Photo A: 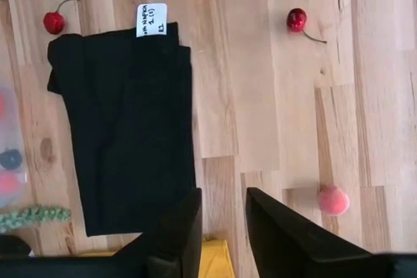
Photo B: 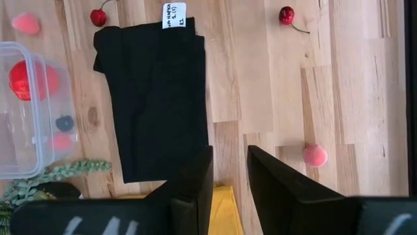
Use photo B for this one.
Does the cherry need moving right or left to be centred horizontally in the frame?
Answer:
left
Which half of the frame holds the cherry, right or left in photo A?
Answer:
right
